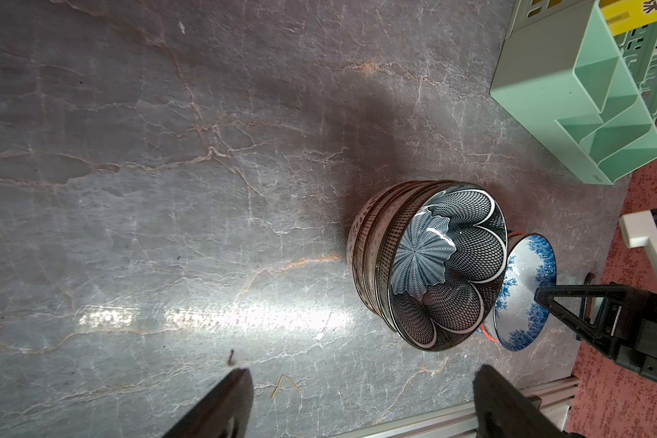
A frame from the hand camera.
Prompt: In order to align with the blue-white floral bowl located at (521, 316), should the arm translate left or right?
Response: The blue-white floral bowl located at (521, 316)? right.

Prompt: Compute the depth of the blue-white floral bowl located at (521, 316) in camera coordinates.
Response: 30.8 centimeters from the camera.

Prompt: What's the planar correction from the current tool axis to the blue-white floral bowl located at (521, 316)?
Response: Go 18.8 centimeters right and 13.5 centimeters down.

